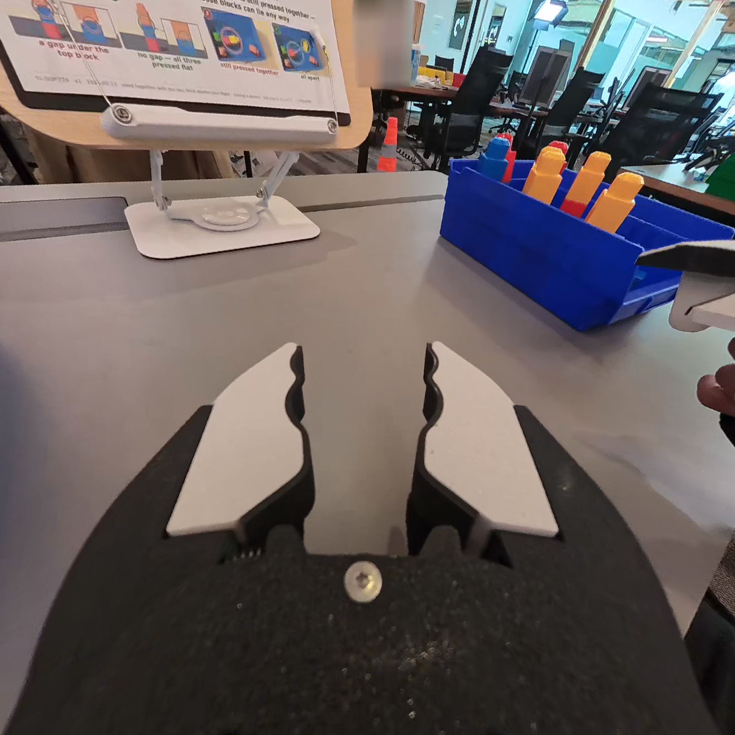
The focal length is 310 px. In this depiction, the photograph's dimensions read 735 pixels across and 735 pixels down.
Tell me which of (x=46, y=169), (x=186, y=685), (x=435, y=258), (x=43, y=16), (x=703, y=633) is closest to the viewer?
(x=186, y=685)

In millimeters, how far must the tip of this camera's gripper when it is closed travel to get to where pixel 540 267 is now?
316

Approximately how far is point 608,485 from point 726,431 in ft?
0.272

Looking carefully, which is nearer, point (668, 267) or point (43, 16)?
point (668, 267)

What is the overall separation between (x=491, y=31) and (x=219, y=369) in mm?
7424

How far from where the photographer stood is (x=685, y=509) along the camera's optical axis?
0.213 m

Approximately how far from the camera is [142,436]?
7.89 inches

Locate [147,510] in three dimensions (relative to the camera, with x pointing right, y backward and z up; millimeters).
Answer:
(-45, -63, -29)

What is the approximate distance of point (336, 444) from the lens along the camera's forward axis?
0.704 feet

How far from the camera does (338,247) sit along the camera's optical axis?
426mm

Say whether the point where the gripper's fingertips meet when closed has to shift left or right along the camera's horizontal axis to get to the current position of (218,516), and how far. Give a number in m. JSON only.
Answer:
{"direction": "left", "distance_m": 0.029}

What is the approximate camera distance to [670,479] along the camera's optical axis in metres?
0.229

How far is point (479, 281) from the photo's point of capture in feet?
1.342

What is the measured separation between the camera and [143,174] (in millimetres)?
1257

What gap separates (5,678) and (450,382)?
209 millimetres

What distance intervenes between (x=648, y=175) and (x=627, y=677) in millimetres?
1868

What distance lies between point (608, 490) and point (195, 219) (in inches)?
20.52

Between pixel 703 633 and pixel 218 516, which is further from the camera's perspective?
pixel 703 633

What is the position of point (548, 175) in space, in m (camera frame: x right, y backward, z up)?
(0.217, -0.369, 0.230)

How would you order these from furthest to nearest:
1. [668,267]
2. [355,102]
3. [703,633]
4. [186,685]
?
[355,102] → [703,633] → [668,267] → [186,685]

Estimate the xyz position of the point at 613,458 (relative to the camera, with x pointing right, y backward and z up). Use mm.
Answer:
(189, -237, -69)

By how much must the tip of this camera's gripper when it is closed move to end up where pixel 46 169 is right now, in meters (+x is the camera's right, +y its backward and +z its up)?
(-1.081, -0.895, 0.658)

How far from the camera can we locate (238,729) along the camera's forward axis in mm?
36

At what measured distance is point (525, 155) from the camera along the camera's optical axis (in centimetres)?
298.0

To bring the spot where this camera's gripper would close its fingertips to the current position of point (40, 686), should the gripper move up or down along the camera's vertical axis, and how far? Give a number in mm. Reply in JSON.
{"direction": "down", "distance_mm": 53}

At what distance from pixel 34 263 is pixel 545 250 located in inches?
21.20

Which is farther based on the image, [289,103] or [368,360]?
[289,103]
